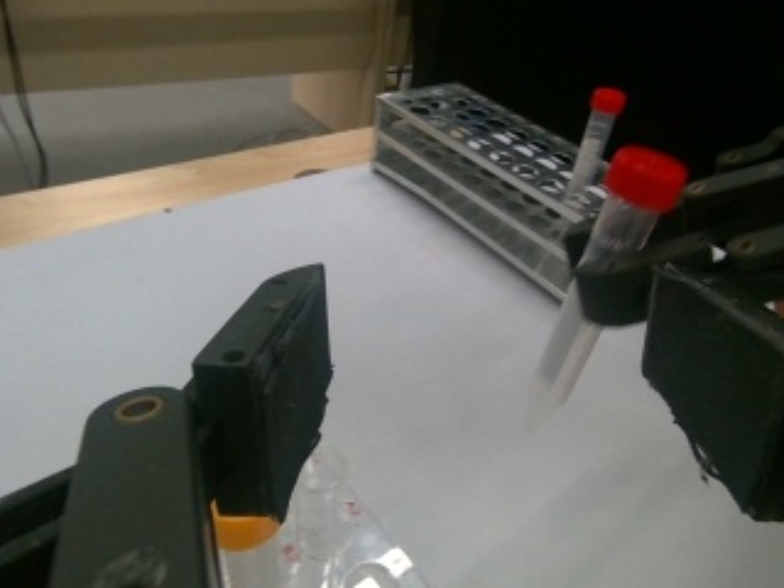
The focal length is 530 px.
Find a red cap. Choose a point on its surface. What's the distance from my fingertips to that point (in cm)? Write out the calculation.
Where the fingertips would meet: at (480, 303), depth: about 11.2 cm
Red cap: at (645, 180), depth: about 15.0 cm
Forward = object depth - fingertip depth = 15.0 - 11.2 = 3.8 cm
Right of the fingertips: about 5.0 cm
Down from the fingertips: about -3.4 cm
Total distance = sqrt(forward^2 + right^2 + down^2) = sqrt(3.8^2 + 5.0^2 + (-3.4)^2) = 7.1 cm
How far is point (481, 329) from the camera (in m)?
0.361
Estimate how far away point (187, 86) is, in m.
2.318
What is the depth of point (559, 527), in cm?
25.8
